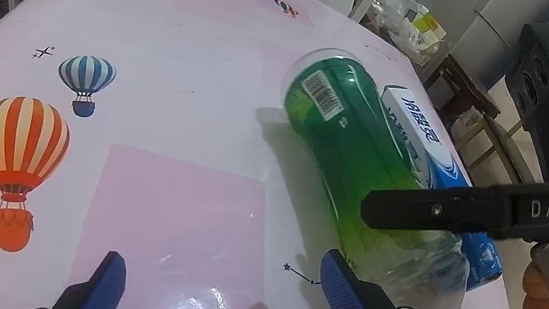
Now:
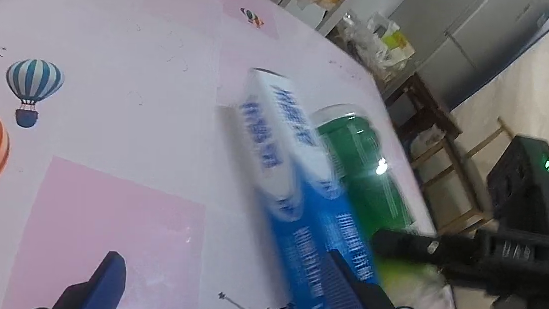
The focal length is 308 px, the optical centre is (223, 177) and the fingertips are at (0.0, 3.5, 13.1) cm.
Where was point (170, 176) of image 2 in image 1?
[228, 156]
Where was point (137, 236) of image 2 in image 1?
[200, 213]
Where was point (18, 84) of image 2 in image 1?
[71, 78]
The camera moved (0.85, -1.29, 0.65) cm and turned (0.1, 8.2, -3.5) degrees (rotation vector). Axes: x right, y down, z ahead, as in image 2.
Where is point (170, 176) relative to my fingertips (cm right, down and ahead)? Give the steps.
Match in image 1: (228, 156)
Lens distortion: small
Corrected for the turn = (228, 156) rotated by (-0.1, -8.2, 3.5) degrees = (185, 155)
Parallax in y = 155 - 176 = -21 px
Pixels from centre = 155 - 177 = -22 px
Depth = (focal length × move down - pixels from centre × move ahead) / parallax = (308 × (-1.29) - (-22) × 0.65) / (-21) = (-397.32 - (-14.3)) / (-21) = -383.02 / (-21) = 18.2 cm
Right of the camera = (x - centre x) × depth / focal length = (170 - 223) × 18.2 / 308 = -3.1 cm
Down from the camera = (y - centre y) × depth / focal length = (176 - 177) × 18.2 / 308 = -0.1 cm
From the fingertips = (right, down, depth) - fingertips = (-3.1, -0.1, 18.2) - (0.0, 3.5, 13.1) = (-3.1, -3.6, 5.1) cm
If I closed now, would that point be between the fingertips? no
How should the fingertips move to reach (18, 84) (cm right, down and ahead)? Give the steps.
Match in image 1: (71, 78)
Lens distortion: too large to triangulate
Depth by eye ≈ 15.9 cm
Right of the camera ≈ -13.2 cm
Down from the camera ≈ -6.0 cm
From the fingertips = (right, down, depth) - fingertips = (-13.2, -6.0, 15.9) - (0.0, 3.5, 13.1) = (-13.2, -9.5, 2.8) cm
If I closed now, would that point be between the fingertips? no
